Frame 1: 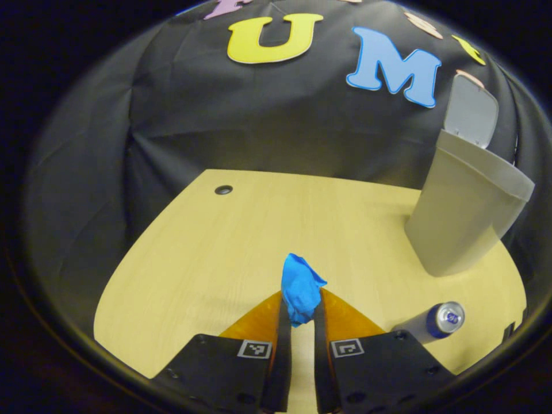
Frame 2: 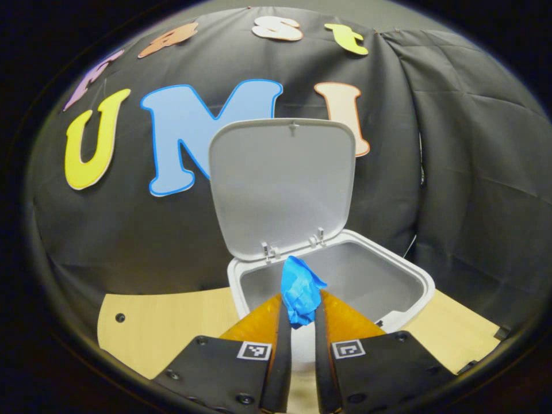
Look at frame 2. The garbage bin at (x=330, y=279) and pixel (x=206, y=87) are 60.1 centimetres apart.
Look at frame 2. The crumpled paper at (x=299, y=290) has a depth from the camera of 11.6 centimetres.
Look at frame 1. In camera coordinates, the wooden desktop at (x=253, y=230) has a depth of 54.9 centimetres.
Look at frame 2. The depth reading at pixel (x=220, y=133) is 18.6 centimetres.
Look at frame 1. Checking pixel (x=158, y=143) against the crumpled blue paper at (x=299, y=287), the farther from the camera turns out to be pixel (x=158, y=143).
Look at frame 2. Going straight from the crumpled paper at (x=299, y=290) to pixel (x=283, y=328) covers 3.8 centimetres.
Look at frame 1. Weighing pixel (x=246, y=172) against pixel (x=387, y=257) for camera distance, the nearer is pixel (x=387, y=257).
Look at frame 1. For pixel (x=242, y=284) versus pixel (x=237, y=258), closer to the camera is pixel (x=242, y=284).
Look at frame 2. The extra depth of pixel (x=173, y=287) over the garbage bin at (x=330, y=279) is 23.8 centimetres.
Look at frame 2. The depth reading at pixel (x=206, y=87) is 37.4 centimetres.
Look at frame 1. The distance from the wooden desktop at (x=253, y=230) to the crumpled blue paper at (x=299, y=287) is 44.0 centimetres.
